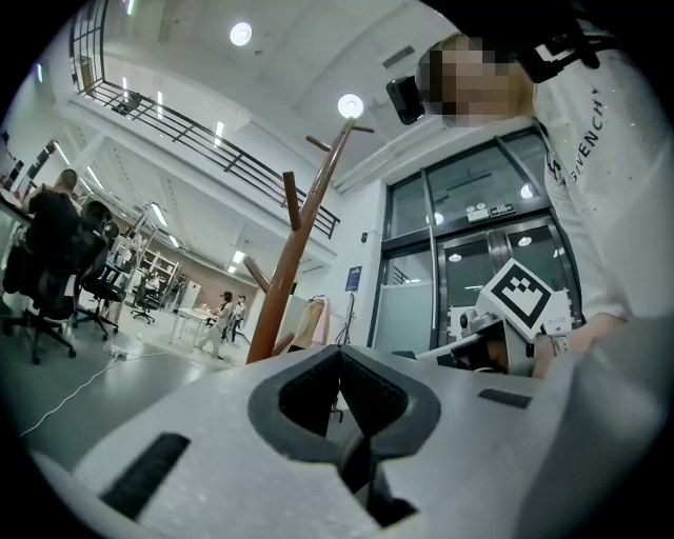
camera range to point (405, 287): 7.8 ft
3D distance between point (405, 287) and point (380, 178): 9.4 ft
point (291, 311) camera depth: 10.7 ft
